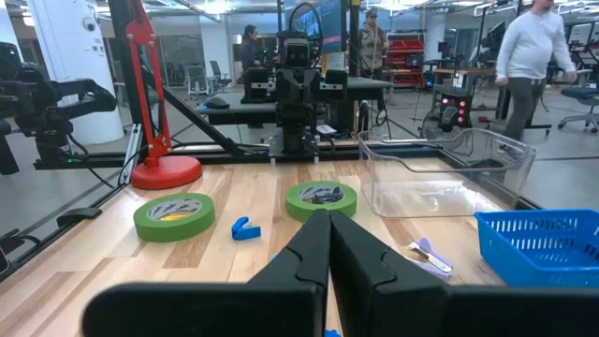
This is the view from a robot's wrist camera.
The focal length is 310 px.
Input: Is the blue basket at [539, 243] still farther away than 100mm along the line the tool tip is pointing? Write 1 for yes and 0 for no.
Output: 1
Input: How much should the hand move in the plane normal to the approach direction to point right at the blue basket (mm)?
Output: 299mm to the right and 170mm down, then it's aligned.
